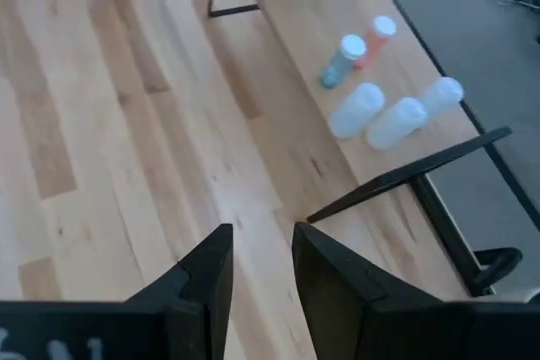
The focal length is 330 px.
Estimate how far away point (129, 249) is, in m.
0.424
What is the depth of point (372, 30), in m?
0.357
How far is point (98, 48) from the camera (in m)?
0.518
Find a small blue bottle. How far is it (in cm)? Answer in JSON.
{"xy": [352, 50], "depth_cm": 33.3}
